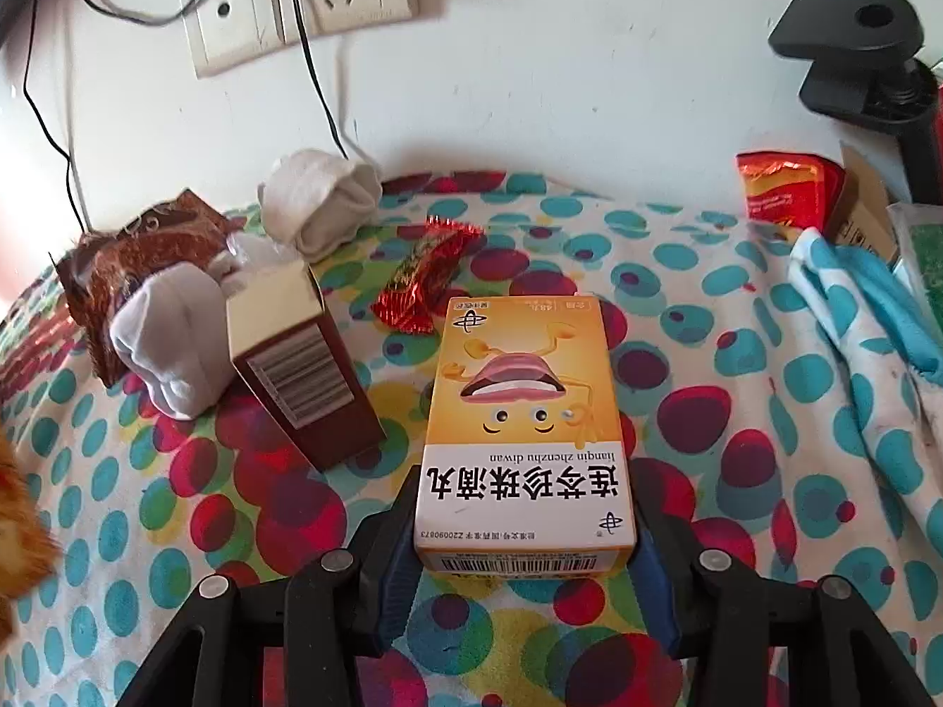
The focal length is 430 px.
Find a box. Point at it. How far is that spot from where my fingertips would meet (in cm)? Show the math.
Where the fingertips would meet: at (527, 485), depth ≈ 12.9 cm
Box: at (523, 478), depth ≈ 9.8 cm
Forward = object depth - fingertip depth = 9.8 - 12.9 = -3.1 cm
Right of the fingertips ≈ -0.1 cm
Down from the fingertips ≈ -1.1 cm
Distance = √(forward² + right² + down²) = √((-3.1)² + (-0.1)² + (-1.1)²) = 3.3 cm
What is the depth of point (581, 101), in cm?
21.0
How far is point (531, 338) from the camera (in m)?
0.126
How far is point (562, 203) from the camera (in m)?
0.242
